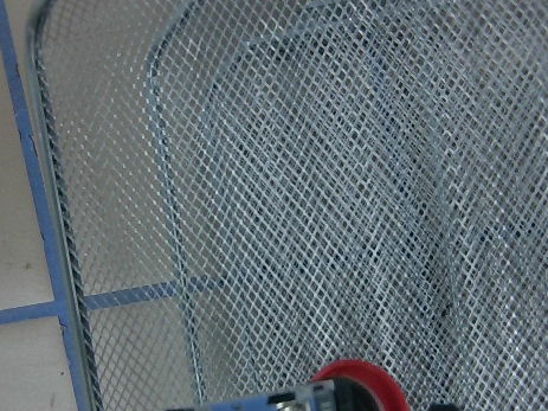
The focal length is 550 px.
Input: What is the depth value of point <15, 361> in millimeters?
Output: It's about 379 mm away.
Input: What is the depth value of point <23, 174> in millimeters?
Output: It's about 373 mm away.
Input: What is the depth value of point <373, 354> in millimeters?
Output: It's about 311 mm away.
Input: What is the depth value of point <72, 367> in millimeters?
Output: It's about 374 mm away.
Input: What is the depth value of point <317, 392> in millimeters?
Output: It's about 156 mm away.
